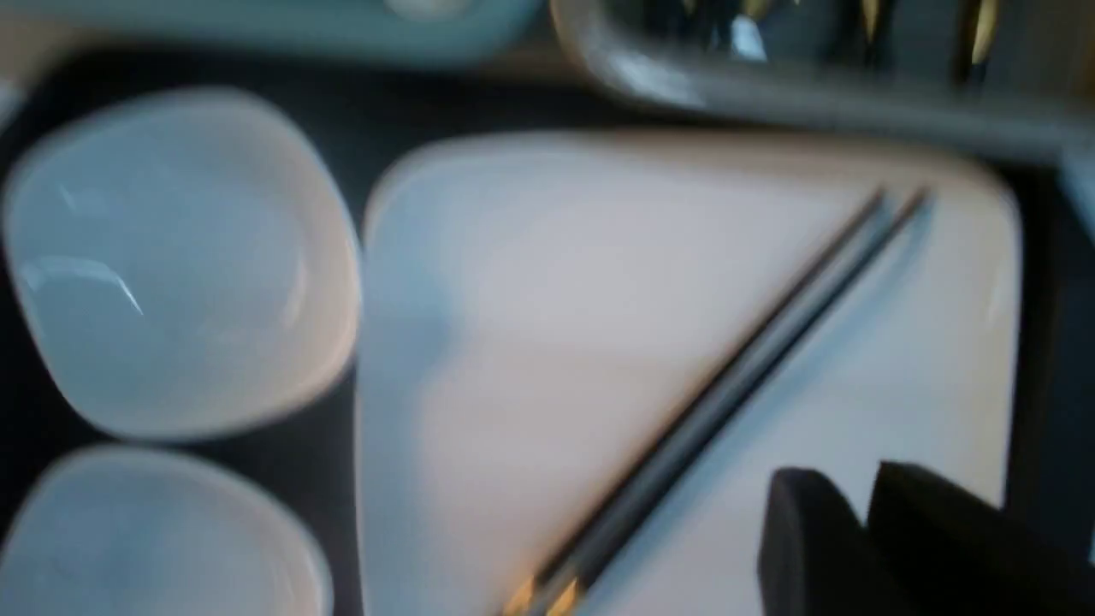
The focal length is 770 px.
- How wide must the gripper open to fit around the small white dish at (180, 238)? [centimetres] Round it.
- 14 centimetres
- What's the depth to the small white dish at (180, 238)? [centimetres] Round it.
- 31 centimetres
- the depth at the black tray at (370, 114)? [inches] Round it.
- 12 inches
